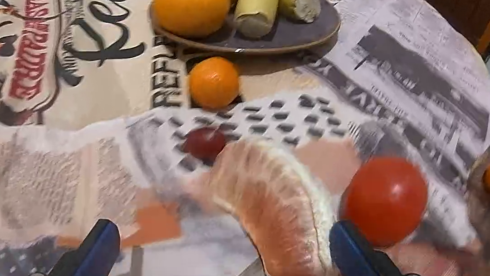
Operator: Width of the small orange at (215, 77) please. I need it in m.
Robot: Maybe 0.035 m.
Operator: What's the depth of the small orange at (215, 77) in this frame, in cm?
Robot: Depth: 18.7 cm.
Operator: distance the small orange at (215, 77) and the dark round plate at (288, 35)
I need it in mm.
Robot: Estimated: 105 mm.
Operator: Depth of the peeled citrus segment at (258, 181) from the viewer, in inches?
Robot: The camera is 5.7 in from the peeled citrus segment at (258, 181).
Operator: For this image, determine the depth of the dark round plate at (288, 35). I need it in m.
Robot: 0.245 m from the camera.
